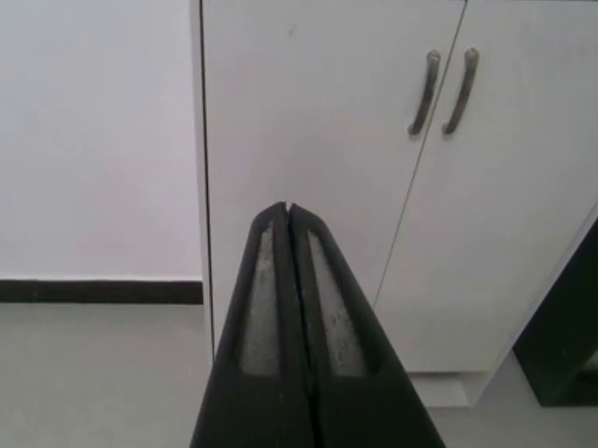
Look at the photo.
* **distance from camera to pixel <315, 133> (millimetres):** 553
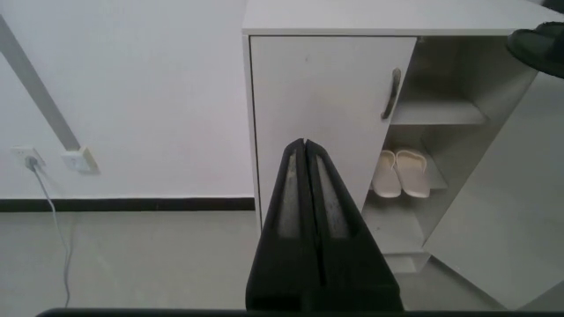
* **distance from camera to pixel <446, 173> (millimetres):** 768
